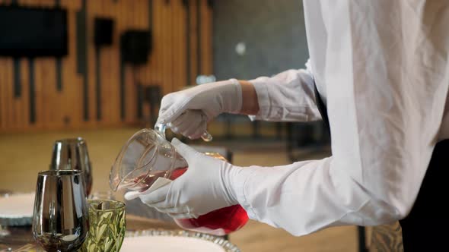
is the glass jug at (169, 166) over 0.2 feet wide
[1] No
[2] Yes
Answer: 2
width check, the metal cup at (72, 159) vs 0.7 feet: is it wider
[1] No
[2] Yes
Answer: 1
